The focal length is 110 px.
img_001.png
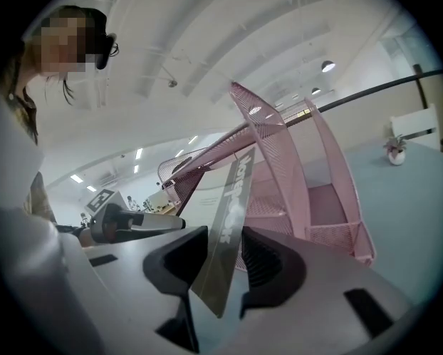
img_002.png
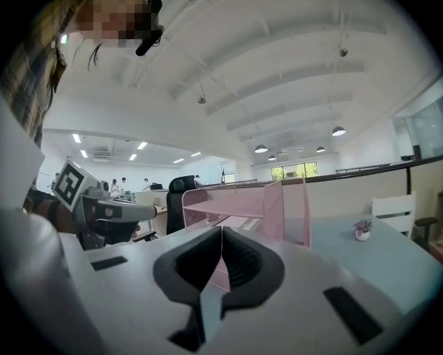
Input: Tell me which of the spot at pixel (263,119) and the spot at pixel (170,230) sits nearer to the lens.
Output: Looking at the spot at pixel (263,119) and the spot at pixel (170,230), what sits nearer the lens is the spot at pixel (170,230).
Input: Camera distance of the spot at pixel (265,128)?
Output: In this image, the depth of the spot at pixel (265,128) is roughly 4.27 meters.
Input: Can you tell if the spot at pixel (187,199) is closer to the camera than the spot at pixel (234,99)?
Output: yes
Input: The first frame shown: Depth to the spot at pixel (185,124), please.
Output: Seen from the camera, the spot at pixel (185,124) lies at a depth of 3.10 meters.
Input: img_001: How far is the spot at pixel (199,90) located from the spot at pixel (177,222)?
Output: The spot at pixel (177,222) lies at a distance from the spot at pixel (199,90) of about 4.11 meters.
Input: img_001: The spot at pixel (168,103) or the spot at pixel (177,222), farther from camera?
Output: Of the spot at pixel (168,103) and the spot at pixel (177,222), the more remote from the camera is the spot at pixel (168,103).
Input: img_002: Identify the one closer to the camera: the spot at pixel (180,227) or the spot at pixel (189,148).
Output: Weighing the spot at pixel (180,227) against the spot at pixel (189,148) for camera distance, the nearer is the spot at pixel (180,227).
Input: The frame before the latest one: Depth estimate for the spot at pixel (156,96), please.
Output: The estimated depth of the spot at pixel (156,96) from the camera is 2.34 meters.
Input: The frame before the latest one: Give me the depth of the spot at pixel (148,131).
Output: The distance between the lens and the spot at pixel (148,131) is 2.33 meters.
